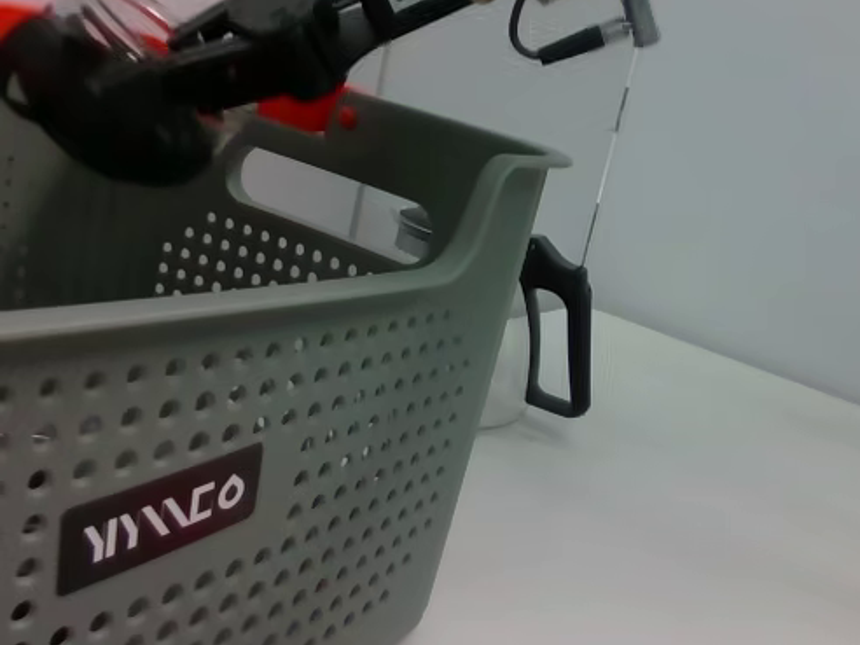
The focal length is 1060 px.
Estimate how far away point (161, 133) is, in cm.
41.3
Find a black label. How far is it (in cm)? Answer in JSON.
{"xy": [137, 525], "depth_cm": 24.8}
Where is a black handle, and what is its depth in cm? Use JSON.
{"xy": [549, 271], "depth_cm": 62.4}
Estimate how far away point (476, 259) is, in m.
0.330
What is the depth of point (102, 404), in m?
0.229
